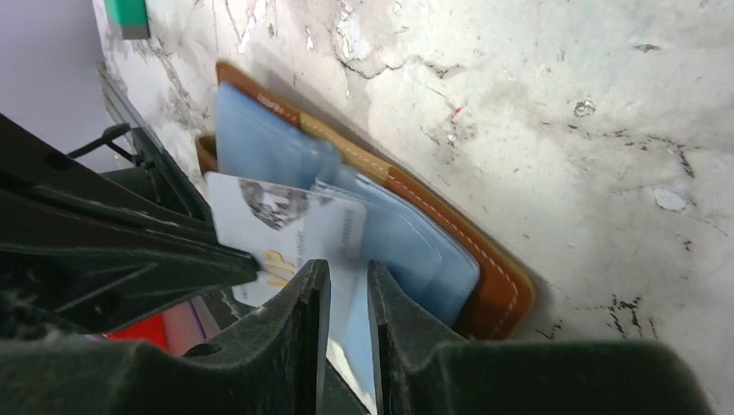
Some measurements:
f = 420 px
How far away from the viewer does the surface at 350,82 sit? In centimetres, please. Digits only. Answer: 14.3
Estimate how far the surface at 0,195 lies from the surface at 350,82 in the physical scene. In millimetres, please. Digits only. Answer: 122
